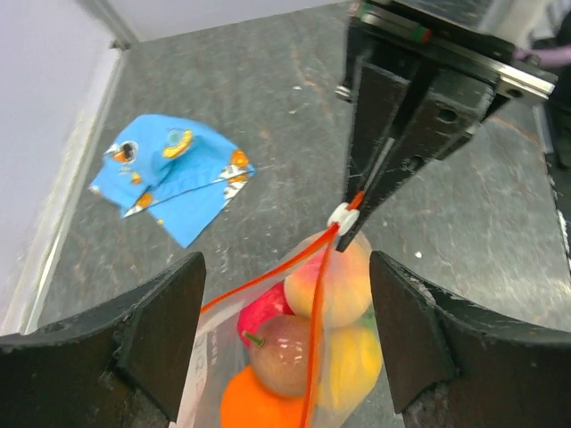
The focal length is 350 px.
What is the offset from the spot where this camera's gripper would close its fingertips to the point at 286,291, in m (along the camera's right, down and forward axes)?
(-0.001, 0.045, 0.139)

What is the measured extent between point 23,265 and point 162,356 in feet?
1.969

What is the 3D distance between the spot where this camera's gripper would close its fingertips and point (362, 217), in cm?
6.2

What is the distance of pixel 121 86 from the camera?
2.254ft

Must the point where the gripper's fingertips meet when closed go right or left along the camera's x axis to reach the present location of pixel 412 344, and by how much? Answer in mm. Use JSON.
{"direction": "right", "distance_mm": 36}

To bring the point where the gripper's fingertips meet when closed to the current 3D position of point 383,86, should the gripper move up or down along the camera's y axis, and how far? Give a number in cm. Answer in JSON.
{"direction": "up", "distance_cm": 6.9}

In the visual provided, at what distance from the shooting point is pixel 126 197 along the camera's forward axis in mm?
552

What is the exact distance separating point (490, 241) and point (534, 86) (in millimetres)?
313

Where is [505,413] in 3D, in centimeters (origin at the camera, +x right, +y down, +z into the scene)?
(3.7, 3.5, 6.0)

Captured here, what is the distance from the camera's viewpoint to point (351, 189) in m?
0.185

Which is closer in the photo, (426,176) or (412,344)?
(412,344)

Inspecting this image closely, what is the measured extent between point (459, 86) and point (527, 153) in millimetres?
375

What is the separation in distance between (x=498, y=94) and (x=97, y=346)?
0.166 m

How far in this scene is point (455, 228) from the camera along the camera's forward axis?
0.411 meters

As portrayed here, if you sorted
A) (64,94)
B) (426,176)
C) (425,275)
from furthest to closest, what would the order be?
(64,94) > (426,176) > (425,275)

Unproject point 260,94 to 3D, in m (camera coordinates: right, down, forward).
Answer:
(-0.050, -0.198, 0.576)

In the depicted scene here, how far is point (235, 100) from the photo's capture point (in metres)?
0.587

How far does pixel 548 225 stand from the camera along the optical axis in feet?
1.263

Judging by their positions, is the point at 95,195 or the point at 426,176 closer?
the point at 426,176

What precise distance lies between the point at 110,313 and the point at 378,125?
0.125 meters

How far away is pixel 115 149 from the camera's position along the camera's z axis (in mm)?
565

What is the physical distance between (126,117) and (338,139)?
41.0cm

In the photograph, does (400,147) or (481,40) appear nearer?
(481,40)

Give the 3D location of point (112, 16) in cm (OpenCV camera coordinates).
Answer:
(-36.6, -40.5, 70.7)

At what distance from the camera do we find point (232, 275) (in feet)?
1.526

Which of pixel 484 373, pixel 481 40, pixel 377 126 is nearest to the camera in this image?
pixel 484 373

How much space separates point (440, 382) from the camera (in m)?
0.079
